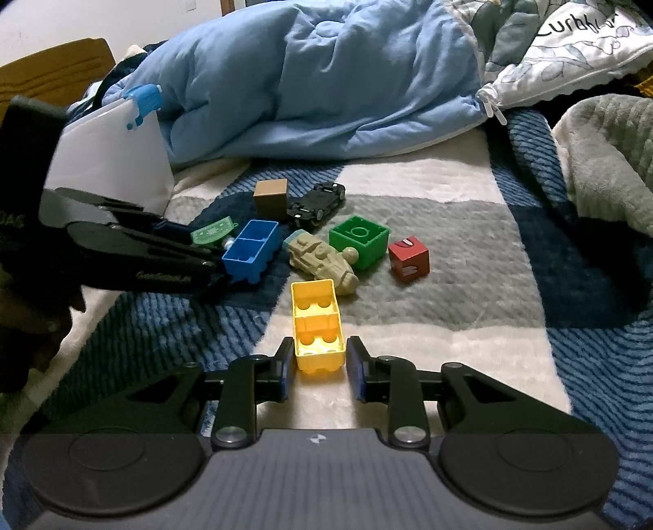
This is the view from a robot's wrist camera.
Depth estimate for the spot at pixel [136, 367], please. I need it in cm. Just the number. 15.7
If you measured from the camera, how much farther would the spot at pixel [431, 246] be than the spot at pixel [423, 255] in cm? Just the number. 2.9
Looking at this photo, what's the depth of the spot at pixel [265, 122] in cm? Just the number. 33.3
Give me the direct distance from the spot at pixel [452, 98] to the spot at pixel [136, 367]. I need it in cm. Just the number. 38.4
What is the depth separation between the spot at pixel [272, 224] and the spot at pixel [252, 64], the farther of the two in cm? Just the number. 5.3
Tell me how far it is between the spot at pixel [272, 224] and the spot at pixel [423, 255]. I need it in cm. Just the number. 11.1
